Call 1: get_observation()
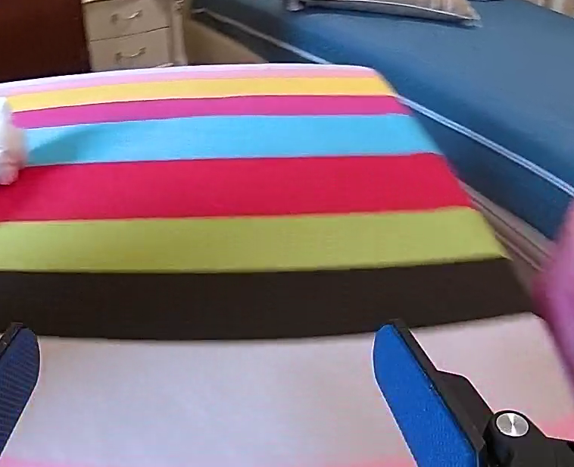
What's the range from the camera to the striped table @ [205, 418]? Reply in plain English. From the viewpoint of this photo, the striped table @ [205, 418] is 16.7cm away.
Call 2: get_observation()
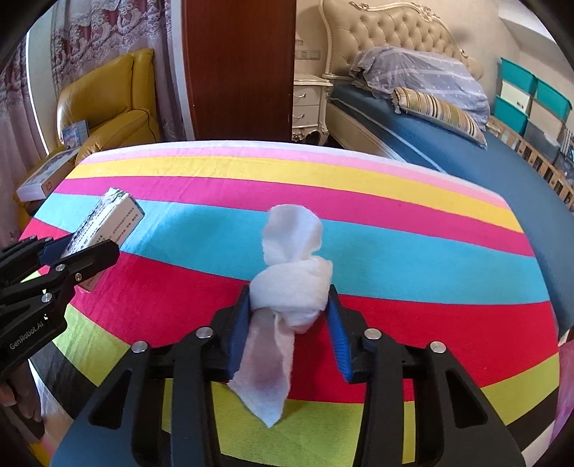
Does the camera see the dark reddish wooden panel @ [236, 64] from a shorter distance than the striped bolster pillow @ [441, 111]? yes
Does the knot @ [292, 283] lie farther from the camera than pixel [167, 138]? no
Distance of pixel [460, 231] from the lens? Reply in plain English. From the viewpoint of this photo, pixel [460, 231] is 17.4cm away.
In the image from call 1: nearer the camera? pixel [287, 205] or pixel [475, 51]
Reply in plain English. Of pixel [475, 51] and pixel [287, 205], the one nearer the lens is pixel [287, 205].
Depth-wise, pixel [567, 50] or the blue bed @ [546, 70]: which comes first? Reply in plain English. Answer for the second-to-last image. Between pixel [567, 50] and the blue bed @ [546, 70], the one more in the foreground is the blue bed @ [546, 70].
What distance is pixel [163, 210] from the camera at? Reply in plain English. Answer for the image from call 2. Pixel [163, 210] lies at roughly 18.4cm from the camera.
